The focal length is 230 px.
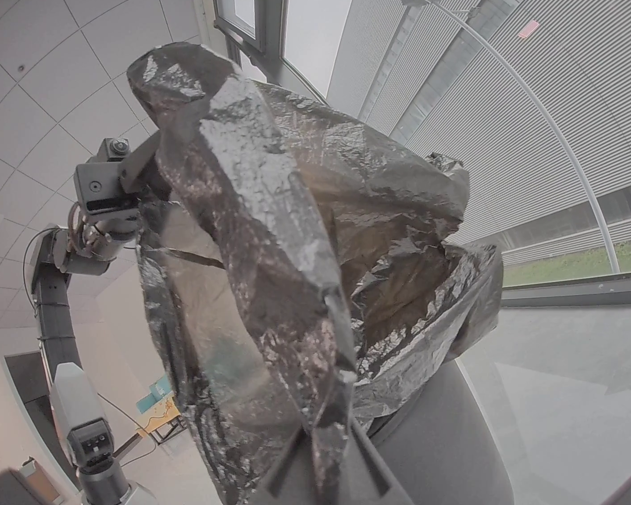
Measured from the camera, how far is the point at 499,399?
1.435ft

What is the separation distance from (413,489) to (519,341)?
0.780 m

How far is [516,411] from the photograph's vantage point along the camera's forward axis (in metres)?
0.364

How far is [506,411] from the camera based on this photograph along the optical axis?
38.5 centimetres

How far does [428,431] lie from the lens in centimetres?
13.3

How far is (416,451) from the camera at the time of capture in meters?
0.123

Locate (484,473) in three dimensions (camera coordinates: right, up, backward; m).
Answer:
(0.193, -0.242, -0.146)

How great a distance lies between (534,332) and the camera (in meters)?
0.554

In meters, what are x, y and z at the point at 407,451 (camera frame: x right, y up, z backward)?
(0.066, -0.141, -0.121)

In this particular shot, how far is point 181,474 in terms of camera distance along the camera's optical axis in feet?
3.063

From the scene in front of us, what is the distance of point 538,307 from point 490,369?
13.32 inches

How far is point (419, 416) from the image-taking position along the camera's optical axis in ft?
0.444

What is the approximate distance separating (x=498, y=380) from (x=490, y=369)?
67 millimetres

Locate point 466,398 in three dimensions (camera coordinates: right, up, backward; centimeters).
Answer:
(16.1, -14.9, -18.3)

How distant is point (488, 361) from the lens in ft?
1.972
